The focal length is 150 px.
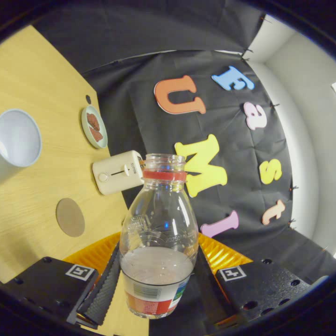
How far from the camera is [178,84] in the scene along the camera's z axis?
0.824 m

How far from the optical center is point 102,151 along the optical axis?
589 mm

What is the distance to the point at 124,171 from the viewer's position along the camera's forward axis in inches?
16.47

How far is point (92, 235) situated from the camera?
0.285m

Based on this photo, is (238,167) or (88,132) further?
(238,167)

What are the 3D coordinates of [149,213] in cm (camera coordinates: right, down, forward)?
(-1.2, 3.5, 9.7)

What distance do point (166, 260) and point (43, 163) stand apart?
0.879 feet

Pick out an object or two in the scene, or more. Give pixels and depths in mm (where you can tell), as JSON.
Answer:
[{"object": "round brown coaster", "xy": [70, 216], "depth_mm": 234}, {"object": "small cream toaster-like box", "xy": [117, 171], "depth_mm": 415}, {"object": "small plate", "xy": [94, 126], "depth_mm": 528}, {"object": "white mug", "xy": [4, 147]}, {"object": "clear plastic bottle", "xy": [158, 233]}, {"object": "wooden table", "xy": [8, 84]}]

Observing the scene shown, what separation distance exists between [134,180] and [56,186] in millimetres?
232

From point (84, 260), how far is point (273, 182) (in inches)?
51.47

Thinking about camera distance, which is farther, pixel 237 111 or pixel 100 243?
pixel 237 111

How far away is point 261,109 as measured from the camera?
3.142 feet

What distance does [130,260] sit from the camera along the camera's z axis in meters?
0.090

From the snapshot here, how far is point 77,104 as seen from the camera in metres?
0.442

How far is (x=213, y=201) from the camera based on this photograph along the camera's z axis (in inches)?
35.93

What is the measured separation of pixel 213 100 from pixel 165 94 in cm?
31.6

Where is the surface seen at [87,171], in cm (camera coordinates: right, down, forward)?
(-22.7, 1.0, 39.4)

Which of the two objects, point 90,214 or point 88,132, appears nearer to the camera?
point 90,214
